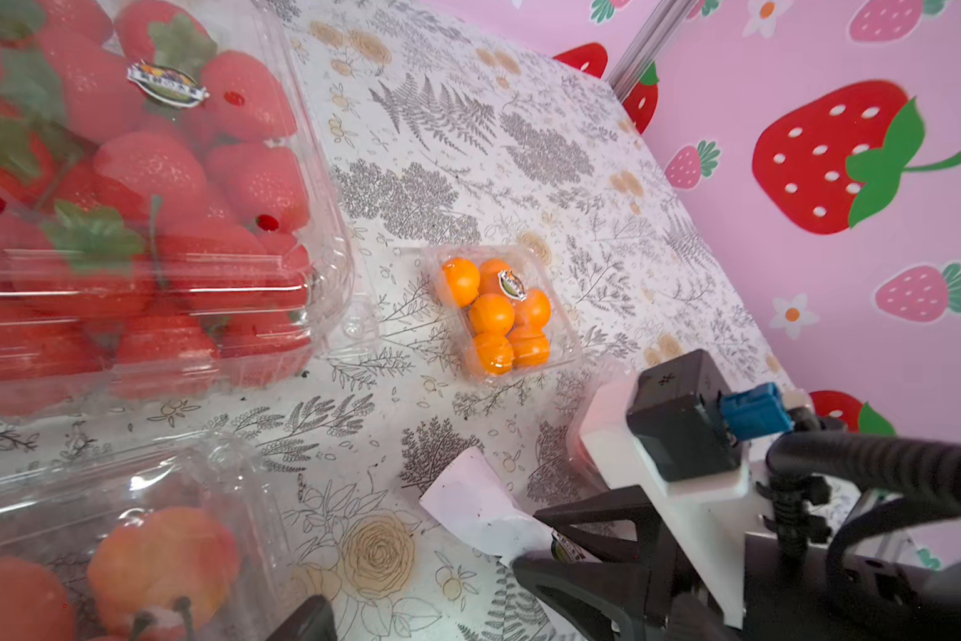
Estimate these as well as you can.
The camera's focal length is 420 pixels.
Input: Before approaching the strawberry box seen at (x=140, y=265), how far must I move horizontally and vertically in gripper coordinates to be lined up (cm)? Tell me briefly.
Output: Move the gripper 13.6 centimetres left and 5.1 centimetres up.
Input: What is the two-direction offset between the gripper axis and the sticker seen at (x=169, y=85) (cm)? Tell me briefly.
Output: It's 15.0 centimetres left and 11.0 centimetres up.
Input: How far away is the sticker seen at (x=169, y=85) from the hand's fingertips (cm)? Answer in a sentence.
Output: Distance from the claw tips to the sticker seen at (x=169, y=85) is estimated at 24.4 centimetres.
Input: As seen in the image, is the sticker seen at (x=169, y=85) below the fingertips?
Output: No.
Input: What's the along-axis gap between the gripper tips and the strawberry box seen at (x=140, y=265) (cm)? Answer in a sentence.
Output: Measured along the approach axis, the fingertips are short of the strawberry box seen at (x=140, y=265) by 9.3 centimetres.
